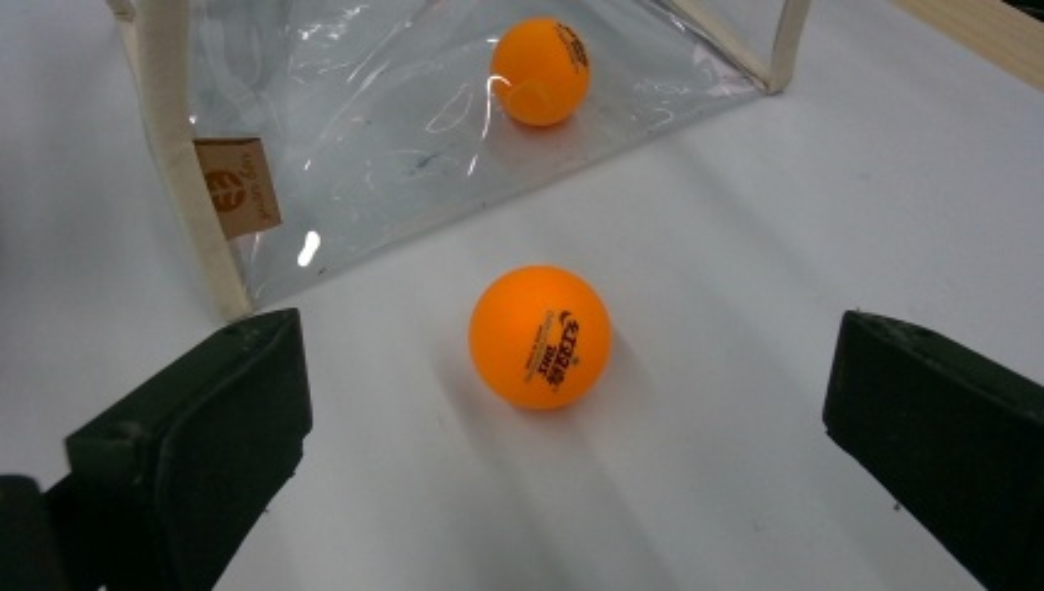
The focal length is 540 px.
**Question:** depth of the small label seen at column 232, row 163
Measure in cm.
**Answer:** 15.4 cm

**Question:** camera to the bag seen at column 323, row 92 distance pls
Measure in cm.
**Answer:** 24.2 cm

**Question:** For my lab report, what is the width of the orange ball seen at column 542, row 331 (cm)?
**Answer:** 3.8 cm

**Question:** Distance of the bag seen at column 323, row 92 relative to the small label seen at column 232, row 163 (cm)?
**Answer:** 10.3 cm

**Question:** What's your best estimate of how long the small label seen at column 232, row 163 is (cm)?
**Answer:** 3.1 cm

